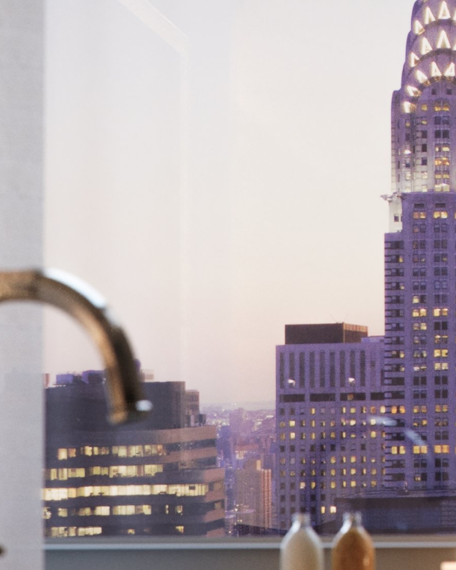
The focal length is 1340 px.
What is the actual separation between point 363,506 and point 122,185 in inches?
31.2

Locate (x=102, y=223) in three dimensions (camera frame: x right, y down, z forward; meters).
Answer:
(-0.25, -0.12, 2.67)

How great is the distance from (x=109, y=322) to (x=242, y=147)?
4.66ft

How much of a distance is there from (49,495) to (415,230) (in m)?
0.90

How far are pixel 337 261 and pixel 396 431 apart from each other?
36 centimetres

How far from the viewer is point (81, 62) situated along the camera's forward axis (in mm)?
2719

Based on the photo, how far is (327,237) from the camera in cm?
267

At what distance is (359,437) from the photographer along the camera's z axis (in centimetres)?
261

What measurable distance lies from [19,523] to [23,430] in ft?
0.52

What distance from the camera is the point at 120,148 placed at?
2.70 metres

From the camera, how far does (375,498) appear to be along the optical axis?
258 cm

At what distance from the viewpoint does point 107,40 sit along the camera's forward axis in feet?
8.95

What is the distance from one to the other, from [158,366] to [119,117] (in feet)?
1.65

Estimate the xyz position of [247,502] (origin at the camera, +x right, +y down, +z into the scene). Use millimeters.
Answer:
(39, 430, 2629)

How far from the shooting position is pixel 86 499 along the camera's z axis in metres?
2.66

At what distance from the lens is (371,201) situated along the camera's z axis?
2677 millimetres

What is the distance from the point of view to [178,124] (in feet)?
8.93

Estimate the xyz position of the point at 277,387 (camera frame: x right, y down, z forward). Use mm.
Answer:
(99, 205, 2660)
